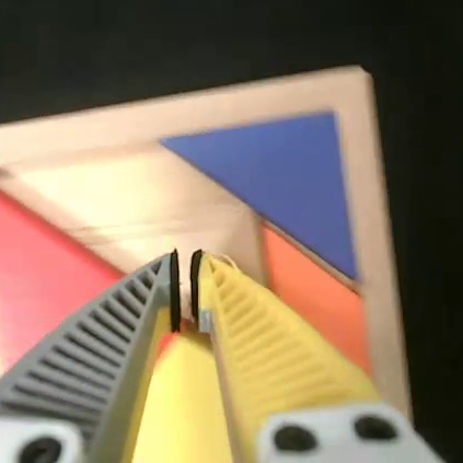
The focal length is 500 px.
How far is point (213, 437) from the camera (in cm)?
14.6
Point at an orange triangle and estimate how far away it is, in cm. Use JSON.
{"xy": [325, 301], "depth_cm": 14.7}
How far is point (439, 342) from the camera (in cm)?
15.5
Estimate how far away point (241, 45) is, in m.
0.14
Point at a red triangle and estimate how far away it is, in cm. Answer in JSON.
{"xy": [43, 276], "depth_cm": 13.6}
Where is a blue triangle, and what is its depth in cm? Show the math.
Position in the image: (281, 166)
Endpoints: (257, 211), (327, 114)
Span in the image = √((327 - 257)² + (211 - 114)²) = 120 px
Actual span ≈ 3.3 cm
Distance = focal length × actual span / span in the image = 500 × 3.3 / 120 = 13.8 cm
